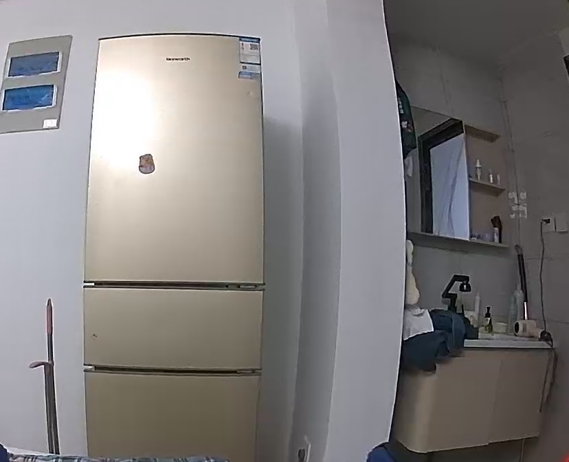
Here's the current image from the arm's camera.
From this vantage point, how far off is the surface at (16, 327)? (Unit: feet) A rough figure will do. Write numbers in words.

Five feet.

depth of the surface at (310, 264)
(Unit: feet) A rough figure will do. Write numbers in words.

Five feet.

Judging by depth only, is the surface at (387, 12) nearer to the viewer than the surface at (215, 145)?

Nope.

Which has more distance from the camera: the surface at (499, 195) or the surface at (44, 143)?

The surface at (499, 195).

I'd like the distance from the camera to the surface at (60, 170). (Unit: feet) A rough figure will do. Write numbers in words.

Five feet.

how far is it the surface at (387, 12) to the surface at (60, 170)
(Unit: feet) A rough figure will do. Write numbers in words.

Six feet.

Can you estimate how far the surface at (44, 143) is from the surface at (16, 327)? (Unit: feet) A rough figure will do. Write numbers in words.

Three feet.

